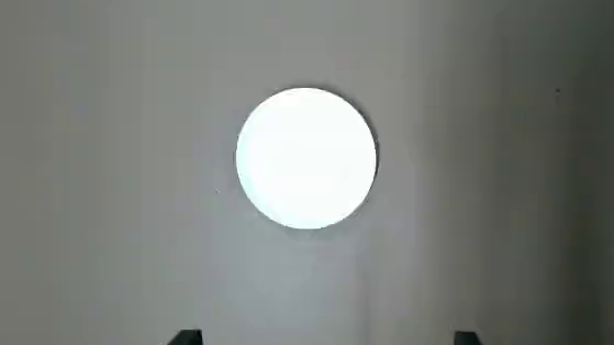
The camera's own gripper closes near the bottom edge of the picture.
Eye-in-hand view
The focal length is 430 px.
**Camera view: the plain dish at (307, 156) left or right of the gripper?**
The answer is left.

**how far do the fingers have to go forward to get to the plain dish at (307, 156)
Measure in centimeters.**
42.8 centimeters from the fingertips.

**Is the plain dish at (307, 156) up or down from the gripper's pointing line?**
The gripper should go up.

